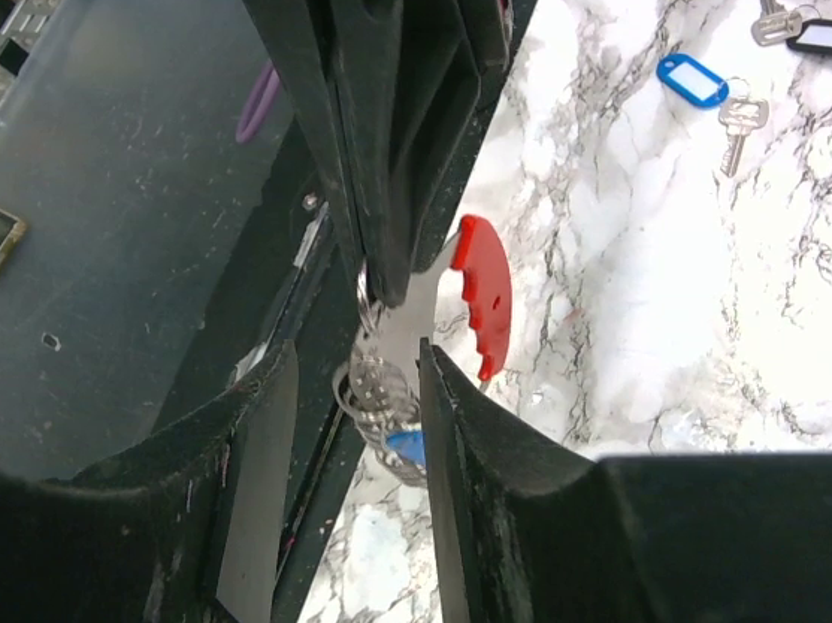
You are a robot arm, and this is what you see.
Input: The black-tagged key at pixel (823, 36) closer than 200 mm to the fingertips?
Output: No
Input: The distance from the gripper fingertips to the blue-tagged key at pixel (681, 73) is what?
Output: 324 mm
